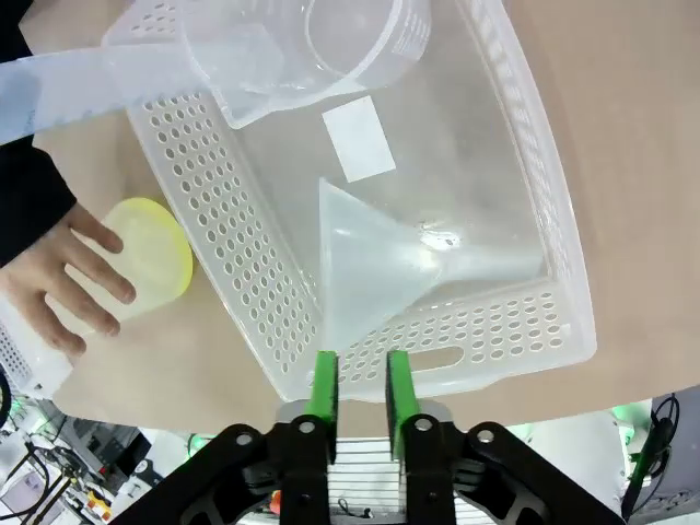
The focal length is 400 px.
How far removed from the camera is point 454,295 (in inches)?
11.19

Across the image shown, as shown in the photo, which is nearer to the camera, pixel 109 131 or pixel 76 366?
pixel 109 131

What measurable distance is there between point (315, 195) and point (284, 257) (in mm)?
56

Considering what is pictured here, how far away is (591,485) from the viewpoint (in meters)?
0.35

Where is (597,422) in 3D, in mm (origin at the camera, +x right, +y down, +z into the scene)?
(319, 198, 420)

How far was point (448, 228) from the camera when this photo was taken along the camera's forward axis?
0.26m

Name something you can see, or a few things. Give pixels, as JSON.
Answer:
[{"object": "clear funnel", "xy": [377, 268]}]

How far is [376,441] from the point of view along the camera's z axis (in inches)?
23.59

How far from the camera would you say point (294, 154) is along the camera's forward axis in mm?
271

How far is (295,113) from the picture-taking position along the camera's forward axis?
0.26 metres

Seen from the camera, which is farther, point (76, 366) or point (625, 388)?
point (76, 366)

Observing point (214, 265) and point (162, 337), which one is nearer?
point (214, 265)

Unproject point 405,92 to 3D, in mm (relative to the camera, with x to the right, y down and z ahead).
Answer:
(33, -112, 231)

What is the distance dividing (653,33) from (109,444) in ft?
7.02

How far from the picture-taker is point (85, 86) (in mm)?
123

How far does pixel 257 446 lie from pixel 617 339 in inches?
11.21

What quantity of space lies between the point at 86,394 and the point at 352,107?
68.0cm

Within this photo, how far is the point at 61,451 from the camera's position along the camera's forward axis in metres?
1.36
